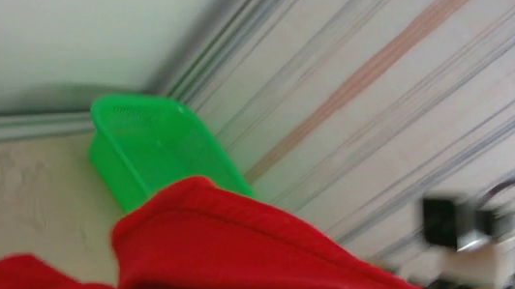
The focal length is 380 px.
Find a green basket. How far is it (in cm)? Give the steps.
Location: (152, 144)
Edges: (90, 156), (216, 141)
Span in pixels = sqrt((216 - 90)^2 + (156 - 141)^2) = 127 px
Real span: about 25.1 cm
Depth = focal length * real span / span in pixels = 380 * 25.1 / 127 = 75.1 cm
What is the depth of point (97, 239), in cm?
57.0
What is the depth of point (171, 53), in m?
0.835
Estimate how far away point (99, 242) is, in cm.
57.0
